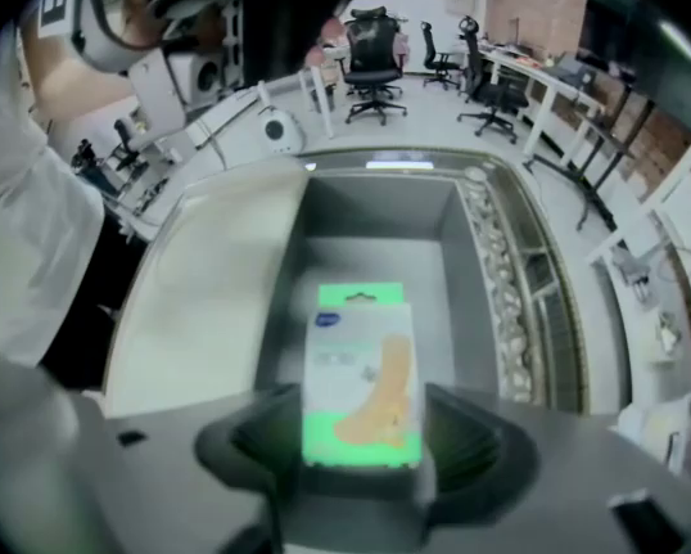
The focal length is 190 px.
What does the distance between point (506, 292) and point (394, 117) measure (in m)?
2.418

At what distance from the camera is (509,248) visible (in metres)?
0.171

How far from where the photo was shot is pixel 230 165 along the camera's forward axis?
1.837 metres

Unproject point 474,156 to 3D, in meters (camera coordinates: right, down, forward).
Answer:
(0.197, -0.192, 0.240)

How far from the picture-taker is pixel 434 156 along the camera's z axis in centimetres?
25.3

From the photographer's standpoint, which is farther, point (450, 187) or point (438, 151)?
point (438, 151)

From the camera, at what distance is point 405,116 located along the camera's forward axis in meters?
1.758

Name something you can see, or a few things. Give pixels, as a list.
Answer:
- package (361, 373)

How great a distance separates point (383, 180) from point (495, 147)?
2.145m

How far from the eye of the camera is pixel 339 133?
5.611 ft

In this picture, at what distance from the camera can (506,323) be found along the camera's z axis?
13.8cm

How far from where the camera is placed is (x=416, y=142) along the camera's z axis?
146.0 cm

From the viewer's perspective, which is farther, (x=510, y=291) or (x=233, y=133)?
(x=233, y=133)

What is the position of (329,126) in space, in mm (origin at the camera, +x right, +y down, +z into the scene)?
(-159, -1380, 1543)

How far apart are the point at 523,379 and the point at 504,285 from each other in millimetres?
88

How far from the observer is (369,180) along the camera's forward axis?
0.144 meters

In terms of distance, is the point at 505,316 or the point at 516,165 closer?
the point at 505,316

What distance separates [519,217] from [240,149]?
2769 mm
